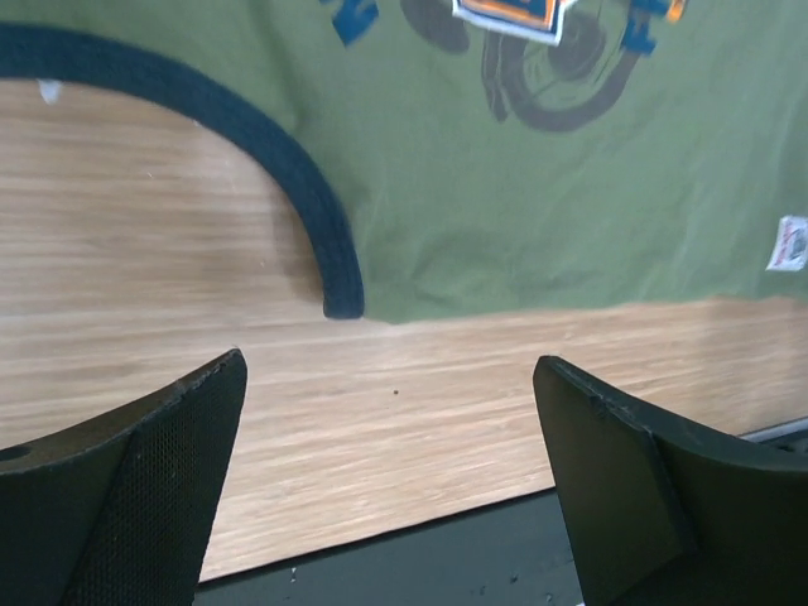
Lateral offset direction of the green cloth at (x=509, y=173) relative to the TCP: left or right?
Right.
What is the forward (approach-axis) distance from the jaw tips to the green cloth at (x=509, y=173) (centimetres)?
13.3 cm.
